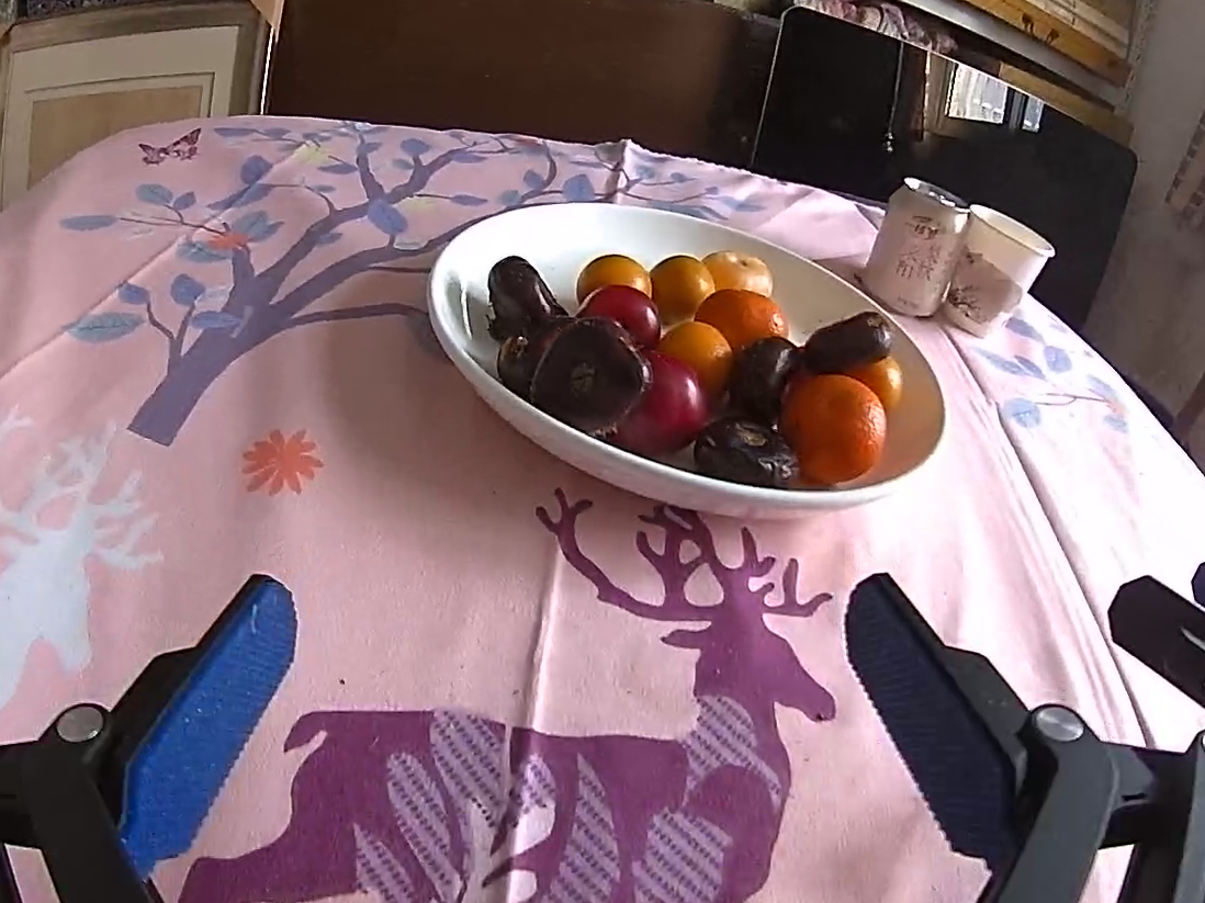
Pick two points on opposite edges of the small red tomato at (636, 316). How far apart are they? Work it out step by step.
Physical size ≈ 3.4 cm
Edge pixels: (591, 293), (661, 329)
Apparent size = √((661 − 591)² + (329 − 293)²) = 79 px
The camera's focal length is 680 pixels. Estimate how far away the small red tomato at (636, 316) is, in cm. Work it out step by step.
Distance from the camera = focal length × physical size / apparent size = 680 × 3.4 / 79 = 29.3 cm
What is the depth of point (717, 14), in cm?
103.5
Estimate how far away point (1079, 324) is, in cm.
126.5
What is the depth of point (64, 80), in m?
0.888
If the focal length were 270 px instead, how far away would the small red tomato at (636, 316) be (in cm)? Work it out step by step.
Distance from the camera = focal length × physical size / apparent size = 270 × 3.4 / 79 = 11.6 cm
